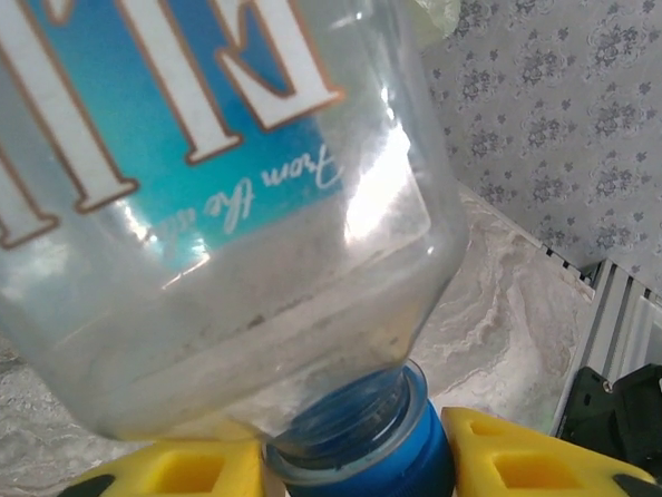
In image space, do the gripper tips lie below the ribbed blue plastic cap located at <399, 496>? No.
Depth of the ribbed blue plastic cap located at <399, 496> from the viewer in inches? About 2.7 in from the camera.
